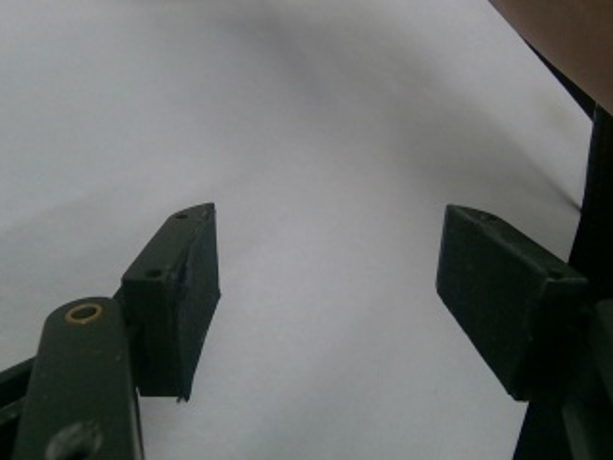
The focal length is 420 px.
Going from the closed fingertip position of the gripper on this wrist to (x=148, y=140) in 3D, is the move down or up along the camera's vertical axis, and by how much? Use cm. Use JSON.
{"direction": "up", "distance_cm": 3.8}

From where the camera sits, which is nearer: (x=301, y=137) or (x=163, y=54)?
(x=163, y=54)

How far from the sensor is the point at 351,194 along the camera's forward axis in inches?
8.63

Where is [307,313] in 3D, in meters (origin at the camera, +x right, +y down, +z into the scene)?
(0.000, 0.034, 0.172)

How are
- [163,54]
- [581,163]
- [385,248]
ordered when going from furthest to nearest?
[581,163] → [385,248] → [163,54]

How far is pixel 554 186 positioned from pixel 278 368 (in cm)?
32.6

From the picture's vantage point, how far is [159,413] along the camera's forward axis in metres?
0.13

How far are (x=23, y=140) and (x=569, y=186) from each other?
0.42 m

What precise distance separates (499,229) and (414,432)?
0.397ft

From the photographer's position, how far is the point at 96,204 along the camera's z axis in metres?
0.14

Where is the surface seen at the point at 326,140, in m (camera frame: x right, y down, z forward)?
(0.011, -0.048, 0.227)

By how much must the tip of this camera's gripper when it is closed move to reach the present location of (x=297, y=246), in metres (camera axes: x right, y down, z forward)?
(-0.009, 0.005, 0.073)

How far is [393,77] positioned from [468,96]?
9.2 centimetres

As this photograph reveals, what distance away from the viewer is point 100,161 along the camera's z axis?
15.1 cm

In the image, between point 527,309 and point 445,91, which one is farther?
point 445,91

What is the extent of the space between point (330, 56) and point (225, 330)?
0.632 feet

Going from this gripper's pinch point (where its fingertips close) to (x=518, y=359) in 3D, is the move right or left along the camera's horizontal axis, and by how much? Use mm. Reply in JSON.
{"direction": "right", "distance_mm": 35}

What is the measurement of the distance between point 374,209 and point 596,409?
165 millimetres

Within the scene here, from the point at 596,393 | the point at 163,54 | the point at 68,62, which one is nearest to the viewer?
the point at 596,393

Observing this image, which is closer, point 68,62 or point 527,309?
point 527,309

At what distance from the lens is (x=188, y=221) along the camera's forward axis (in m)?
0.09

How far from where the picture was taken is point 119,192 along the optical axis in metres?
0.15

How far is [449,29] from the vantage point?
15.48 inches

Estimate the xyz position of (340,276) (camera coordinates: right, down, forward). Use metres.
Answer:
(0.015, 0.021, 0.191)

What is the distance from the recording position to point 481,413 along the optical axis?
20.3cm

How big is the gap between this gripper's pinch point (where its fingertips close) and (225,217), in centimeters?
7.0

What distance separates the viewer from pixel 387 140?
0.26m
